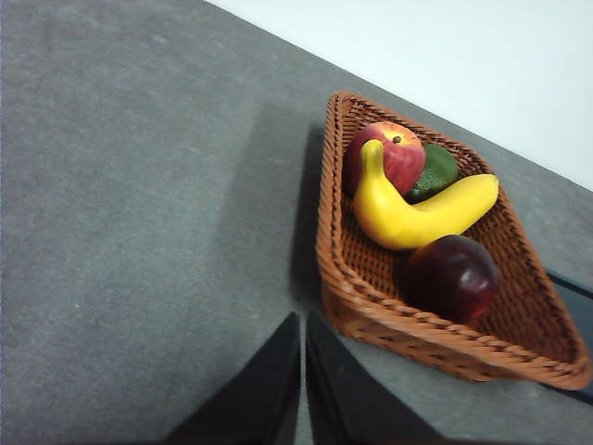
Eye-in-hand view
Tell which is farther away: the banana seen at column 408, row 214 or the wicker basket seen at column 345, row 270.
The banana.
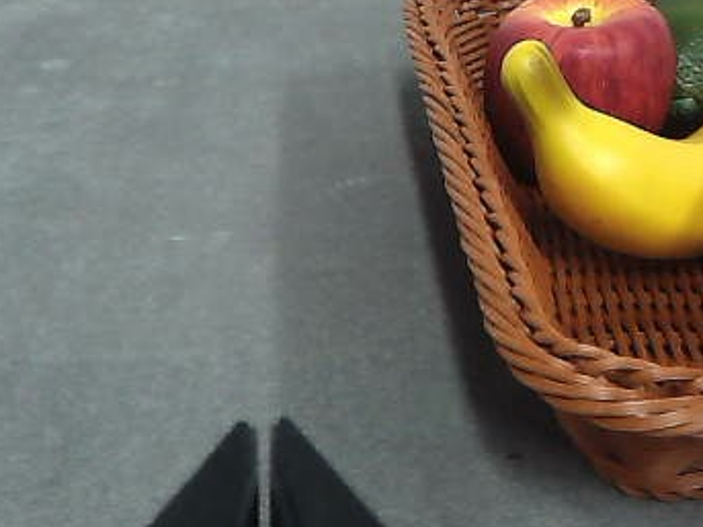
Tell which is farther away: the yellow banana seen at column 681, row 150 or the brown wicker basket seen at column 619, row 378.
The yellow banana.
